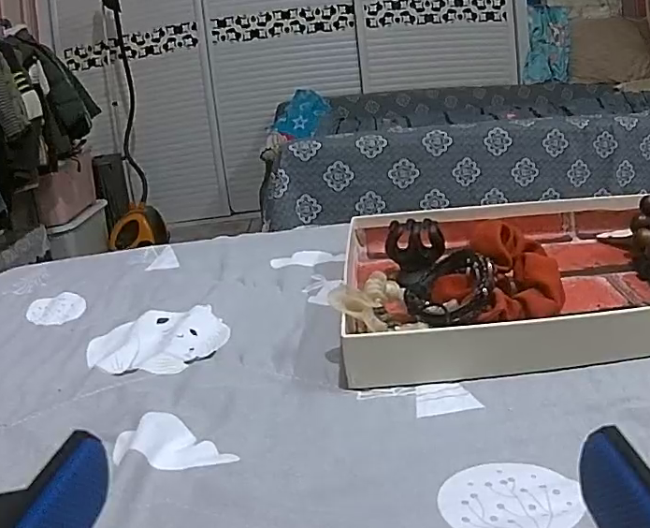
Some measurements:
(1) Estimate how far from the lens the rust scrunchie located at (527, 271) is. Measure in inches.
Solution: 14 in
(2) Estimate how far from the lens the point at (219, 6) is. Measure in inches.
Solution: 127 in
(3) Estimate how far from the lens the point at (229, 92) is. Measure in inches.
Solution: 134 in
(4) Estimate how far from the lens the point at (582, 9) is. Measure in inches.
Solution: 130 in
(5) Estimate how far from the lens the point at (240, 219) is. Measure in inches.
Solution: 137 in
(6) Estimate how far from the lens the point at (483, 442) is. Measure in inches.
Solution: 10 in
